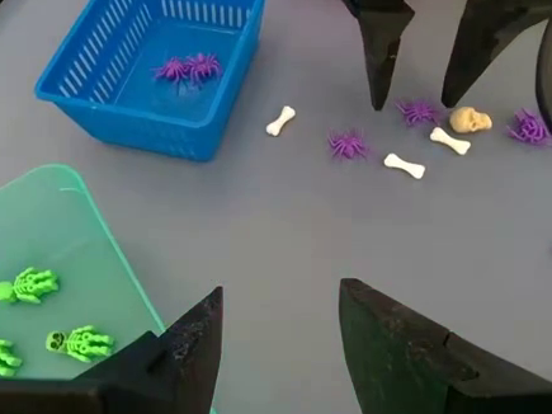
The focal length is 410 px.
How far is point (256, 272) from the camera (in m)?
0.24
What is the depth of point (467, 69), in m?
0.25
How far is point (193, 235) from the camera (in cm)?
25.5
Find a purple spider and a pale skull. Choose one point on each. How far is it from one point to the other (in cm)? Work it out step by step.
Purple spider: at (420, 113), depth ≈ 27.7 cm
Pale skull: at (471, 121), depth ≈ 26.3 cm
Offset across the image ≈ 2.8 cm
Depth offset = 27.7 - 26.3 = 1.4 cm
Distance = √(offset across the image² + depth offset²) = √(2.8² + 1.4²) = 3.1 cm
